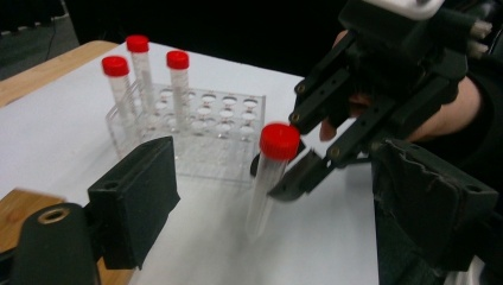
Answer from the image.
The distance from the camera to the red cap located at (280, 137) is 0.137 m.
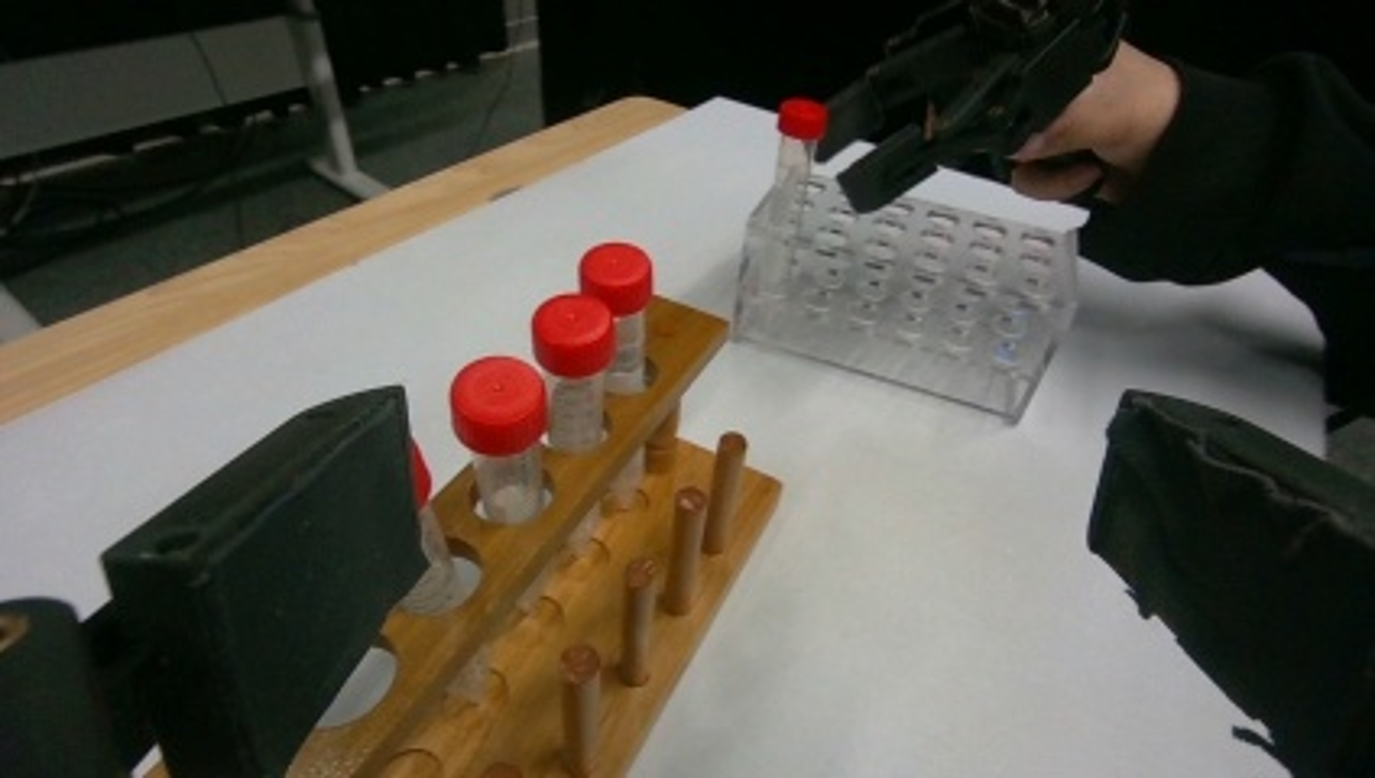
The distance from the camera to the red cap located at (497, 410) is 0.151 m.
